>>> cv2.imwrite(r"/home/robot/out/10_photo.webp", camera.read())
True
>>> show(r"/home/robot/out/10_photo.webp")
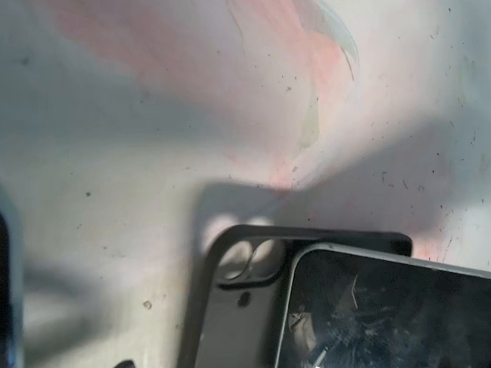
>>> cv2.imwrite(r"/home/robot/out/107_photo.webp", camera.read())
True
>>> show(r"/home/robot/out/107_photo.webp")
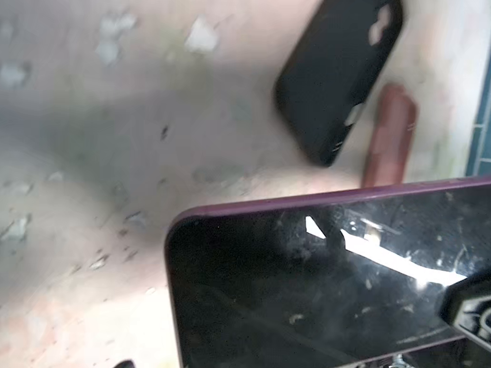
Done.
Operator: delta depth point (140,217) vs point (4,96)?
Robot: about 0.036 meters
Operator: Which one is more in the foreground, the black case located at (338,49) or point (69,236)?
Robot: point (69,236)
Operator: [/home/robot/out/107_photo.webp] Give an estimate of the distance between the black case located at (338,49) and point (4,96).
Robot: about 0.189 meters
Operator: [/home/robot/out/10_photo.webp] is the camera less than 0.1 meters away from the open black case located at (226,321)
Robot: nope
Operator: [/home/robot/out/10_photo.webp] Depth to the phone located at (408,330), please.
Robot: about 0.134 meters
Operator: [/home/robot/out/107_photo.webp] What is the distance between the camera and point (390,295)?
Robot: about 0.107 meters
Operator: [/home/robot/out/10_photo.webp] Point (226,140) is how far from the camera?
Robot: about 0.131 meters
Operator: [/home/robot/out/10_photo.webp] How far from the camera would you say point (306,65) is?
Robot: about 0.151 meters
